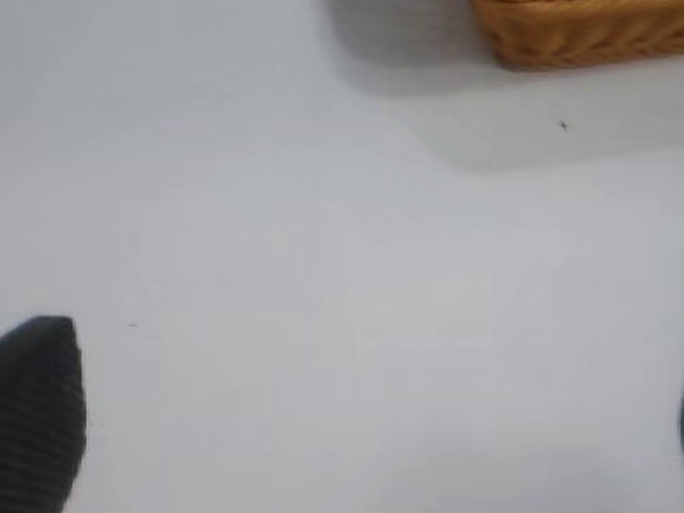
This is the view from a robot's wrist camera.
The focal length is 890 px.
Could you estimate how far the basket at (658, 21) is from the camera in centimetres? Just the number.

38.5

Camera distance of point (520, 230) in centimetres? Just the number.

38.4

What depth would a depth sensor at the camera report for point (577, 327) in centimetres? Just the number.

36.0

